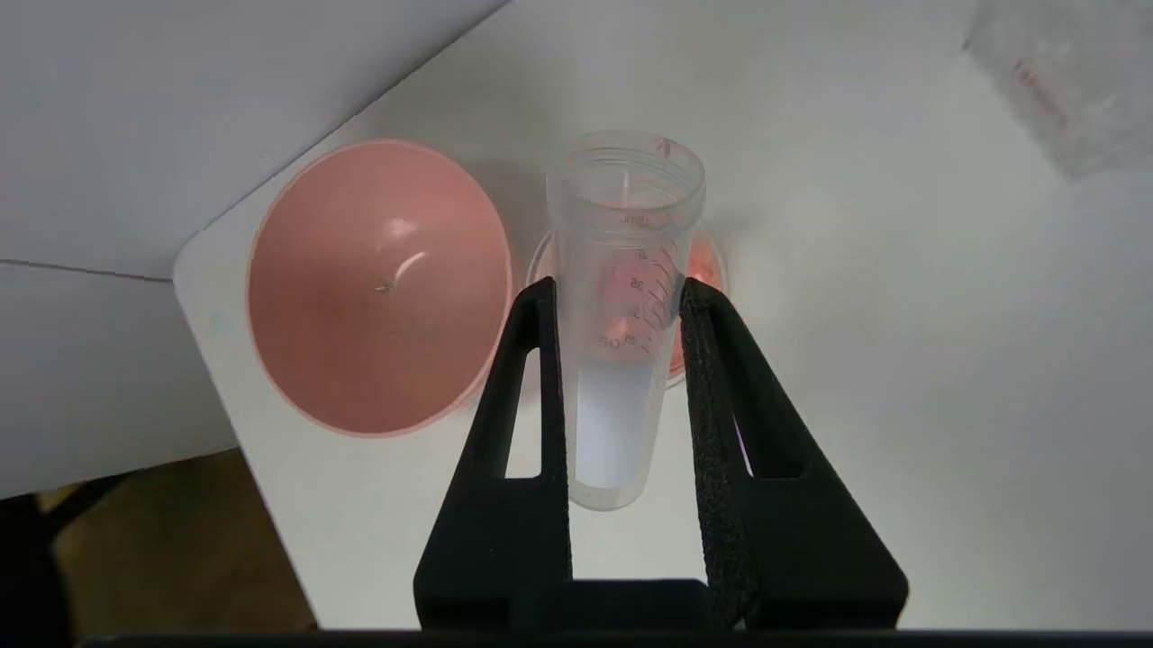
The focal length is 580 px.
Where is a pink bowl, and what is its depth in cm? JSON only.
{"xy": [382, 264], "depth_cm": 35.8}
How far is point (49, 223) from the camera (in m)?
0.32
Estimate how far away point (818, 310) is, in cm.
31.1
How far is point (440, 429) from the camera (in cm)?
36.4
